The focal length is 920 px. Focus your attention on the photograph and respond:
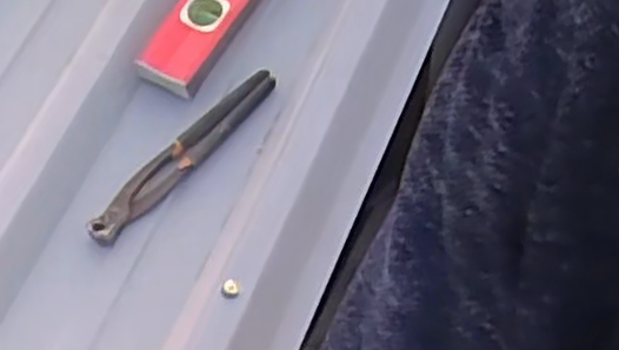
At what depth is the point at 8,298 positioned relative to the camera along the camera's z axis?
744 mm

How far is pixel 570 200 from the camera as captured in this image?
0.248 meters

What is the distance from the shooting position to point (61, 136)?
814 mm

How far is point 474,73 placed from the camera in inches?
11.04

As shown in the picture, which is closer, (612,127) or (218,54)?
(612,127)

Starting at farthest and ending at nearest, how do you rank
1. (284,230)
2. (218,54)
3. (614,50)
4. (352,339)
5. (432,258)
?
(218,54) > (284,230) > (352,339) > (432,258) > (614,50)

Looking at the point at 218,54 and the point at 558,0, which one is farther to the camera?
the point at 218,54

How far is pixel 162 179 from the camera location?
31.29 inches

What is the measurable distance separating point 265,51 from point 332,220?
17.5cm

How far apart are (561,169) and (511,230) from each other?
3.6 cm

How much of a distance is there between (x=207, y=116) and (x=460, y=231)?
1.782 ft

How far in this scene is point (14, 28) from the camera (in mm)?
1051

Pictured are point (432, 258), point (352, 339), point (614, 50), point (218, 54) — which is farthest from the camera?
point (218, 54)

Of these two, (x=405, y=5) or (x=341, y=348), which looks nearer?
(x=341, y=348)

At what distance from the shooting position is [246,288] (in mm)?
741

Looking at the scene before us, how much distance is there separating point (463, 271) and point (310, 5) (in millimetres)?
596

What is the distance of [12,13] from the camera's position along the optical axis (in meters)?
1.036

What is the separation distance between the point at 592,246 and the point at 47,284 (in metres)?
0.589

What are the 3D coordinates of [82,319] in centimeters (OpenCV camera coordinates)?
(-18.7, 12.0, 74.8)

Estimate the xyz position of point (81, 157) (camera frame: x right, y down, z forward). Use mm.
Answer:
(-203, -16, 810)

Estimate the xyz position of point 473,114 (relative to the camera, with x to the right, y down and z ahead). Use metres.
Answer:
(0.050, -0.018, 0.282)

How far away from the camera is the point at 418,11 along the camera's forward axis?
34.49 inches

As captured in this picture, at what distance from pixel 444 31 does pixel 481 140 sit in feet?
2.006
